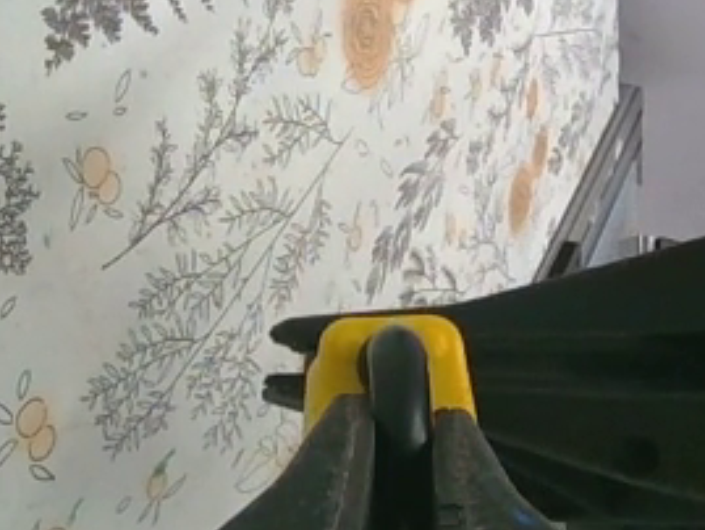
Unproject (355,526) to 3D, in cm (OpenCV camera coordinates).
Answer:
(0.0, 2.6, 10.1)

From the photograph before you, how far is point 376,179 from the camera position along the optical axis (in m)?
0.396

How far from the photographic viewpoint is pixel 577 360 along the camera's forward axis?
19.8 centimetres

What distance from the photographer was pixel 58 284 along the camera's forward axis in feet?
0.806

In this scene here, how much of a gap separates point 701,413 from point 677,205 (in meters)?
0.727

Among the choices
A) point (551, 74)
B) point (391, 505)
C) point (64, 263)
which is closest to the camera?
point (391, 505)

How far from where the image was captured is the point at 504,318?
20.3 cm

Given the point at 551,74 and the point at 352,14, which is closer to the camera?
the point at 352,14

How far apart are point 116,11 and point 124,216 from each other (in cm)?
5.0

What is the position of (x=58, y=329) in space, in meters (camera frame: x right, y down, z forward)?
(-0.069, 0.015, 0.247)

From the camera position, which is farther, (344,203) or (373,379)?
(344,203)

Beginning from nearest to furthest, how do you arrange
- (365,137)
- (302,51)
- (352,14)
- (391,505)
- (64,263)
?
(391,505)
(64,263)
(302,51)
(352,14)
(365,137)

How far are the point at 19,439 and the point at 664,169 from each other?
0.706 m

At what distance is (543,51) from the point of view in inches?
22.59

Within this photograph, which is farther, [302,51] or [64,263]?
[302,51]

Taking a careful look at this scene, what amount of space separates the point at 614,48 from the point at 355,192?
41.7cm

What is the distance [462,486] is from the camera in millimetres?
106

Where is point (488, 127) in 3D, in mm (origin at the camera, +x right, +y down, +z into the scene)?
(68, -67, 506)

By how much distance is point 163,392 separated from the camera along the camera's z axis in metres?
0.289

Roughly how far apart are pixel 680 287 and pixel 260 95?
0.165 metres

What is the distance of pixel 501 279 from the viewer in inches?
22.11

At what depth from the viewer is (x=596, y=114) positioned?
0.707m

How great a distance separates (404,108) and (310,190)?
0.079m
